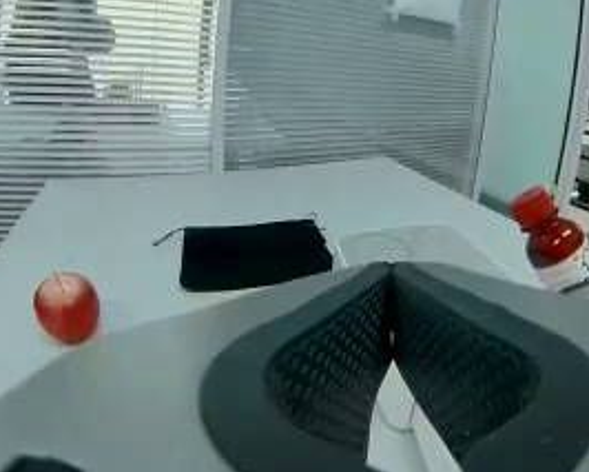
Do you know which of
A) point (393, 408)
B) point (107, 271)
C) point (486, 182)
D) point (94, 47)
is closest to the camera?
point (393, 408)

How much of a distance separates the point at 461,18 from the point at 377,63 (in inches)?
16.83

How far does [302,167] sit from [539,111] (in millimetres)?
1424

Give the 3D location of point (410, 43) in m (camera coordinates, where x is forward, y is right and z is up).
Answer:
(0.922, 0.370, 0.619)

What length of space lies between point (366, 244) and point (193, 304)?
0.25 m

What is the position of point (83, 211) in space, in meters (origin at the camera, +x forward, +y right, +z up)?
(0.687, -0.434, 0.023)

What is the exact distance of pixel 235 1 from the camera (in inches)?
28.21

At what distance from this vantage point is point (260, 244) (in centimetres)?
60.8

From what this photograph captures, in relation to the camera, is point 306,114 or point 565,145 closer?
point 306,114

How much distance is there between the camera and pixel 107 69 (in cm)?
72.1

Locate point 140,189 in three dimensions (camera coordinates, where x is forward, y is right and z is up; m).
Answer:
(0.804, -0.365, 0.091)

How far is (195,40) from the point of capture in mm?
746

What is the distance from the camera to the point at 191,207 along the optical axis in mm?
739

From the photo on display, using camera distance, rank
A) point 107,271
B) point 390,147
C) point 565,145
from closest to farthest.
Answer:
1. point 107,271
2. point 390,147
3. point 565,145

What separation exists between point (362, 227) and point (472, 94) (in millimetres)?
900

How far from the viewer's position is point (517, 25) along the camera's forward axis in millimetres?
1084

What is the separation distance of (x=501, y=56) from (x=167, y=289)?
1423 mm

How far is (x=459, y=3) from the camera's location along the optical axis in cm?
89.3

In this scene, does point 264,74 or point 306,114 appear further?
point 306,114

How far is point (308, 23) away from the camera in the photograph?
798 mm

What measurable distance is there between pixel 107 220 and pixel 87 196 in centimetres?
13.9

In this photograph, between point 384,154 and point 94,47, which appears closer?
point 94,47

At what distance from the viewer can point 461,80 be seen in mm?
1070
